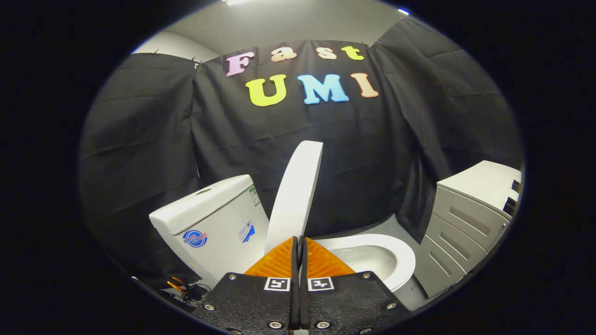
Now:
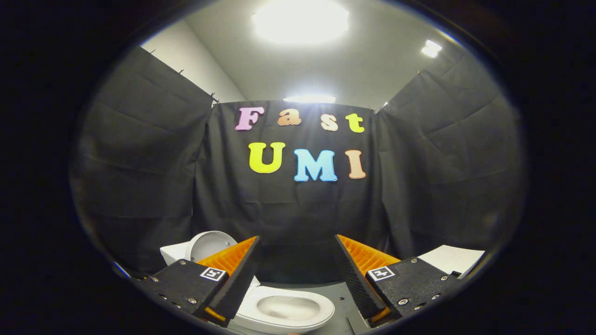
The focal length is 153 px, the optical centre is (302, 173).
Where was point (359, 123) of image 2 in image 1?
[357, 53]
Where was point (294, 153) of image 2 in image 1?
[298, 79]
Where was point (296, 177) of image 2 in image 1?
[306, 101]
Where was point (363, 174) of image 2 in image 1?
[375, 93]
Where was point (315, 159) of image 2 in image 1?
[322, 82]
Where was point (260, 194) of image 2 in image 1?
[270, 127]
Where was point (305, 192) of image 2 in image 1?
[319, 114]
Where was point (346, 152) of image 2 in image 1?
[352, 75]
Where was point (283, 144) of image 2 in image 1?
[283, 75]
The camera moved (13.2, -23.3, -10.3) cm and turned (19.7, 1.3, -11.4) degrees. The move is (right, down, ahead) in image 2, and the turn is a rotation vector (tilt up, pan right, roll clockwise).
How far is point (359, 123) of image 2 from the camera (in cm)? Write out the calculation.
In image 1: (357, 53)
Lens distortion: too large to triangulate
Estimated depth ≈ 142.2 cm
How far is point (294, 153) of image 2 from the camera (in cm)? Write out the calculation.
In image 1: (298, 79)
Lens distortion: too large to triangulate
Estimated depth ≈ 127.6 cm
